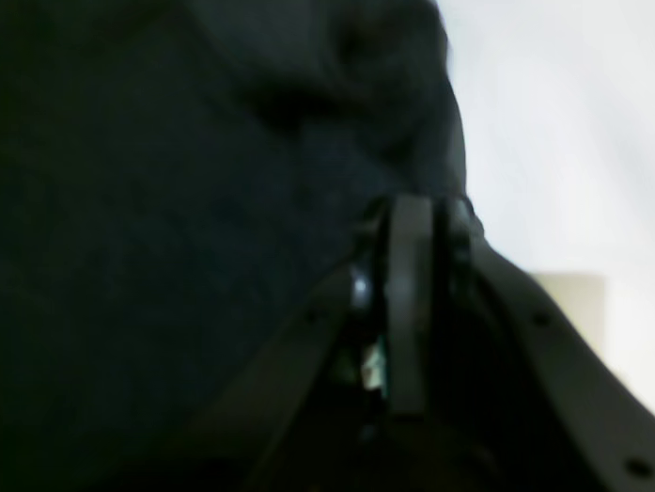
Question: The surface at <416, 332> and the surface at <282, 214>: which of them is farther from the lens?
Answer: the surface at <282, 214>

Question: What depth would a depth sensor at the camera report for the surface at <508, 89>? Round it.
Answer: about 15 centimetres

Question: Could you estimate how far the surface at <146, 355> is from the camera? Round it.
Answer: about 17 centimetres

